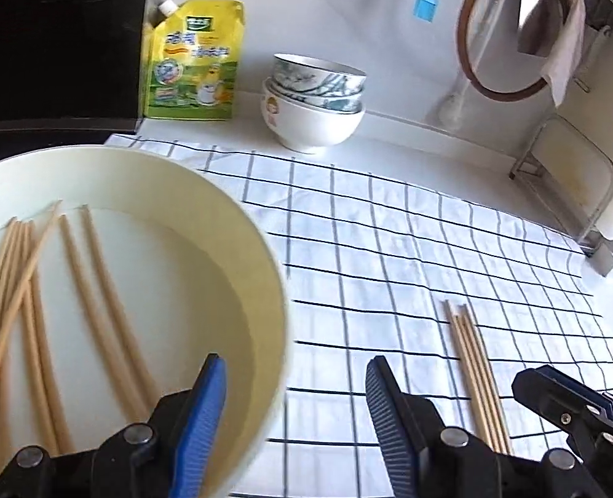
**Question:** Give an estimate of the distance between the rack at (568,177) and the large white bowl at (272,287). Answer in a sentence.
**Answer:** The distance from the rack at (568,177) to the large white bowl at (272,287) is 58.5 centimeters.

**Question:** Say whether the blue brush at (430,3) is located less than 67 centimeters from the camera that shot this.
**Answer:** yes

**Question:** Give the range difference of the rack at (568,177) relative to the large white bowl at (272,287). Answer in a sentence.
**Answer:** Compared with the large white bowl at (272,287), the rack at (568,177) is farther from the lens by 31.5 centimeters.

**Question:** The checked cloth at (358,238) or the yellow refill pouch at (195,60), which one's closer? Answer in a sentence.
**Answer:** Of the yellow refill pouch at (195,60) and the checked cloth at (358,238), the shallower in depth is the checked cloth.

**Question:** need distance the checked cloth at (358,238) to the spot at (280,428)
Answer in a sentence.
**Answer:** Measured point to point, the checked cloth at (358,238) and the spot at (280,428) are 21.5 centimeters apart.

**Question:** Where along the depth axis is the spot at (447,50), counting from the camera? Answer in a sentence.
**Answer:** The photo places the spot at (447,50) at a depth of 50.1 centimeters.

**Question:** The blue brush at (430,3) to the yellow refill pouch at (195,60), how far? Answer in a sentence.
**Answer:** The yellow refill pouch at (195,60) lies at a distance from the blue brush at (430,3) of about 32.2 centimeters.

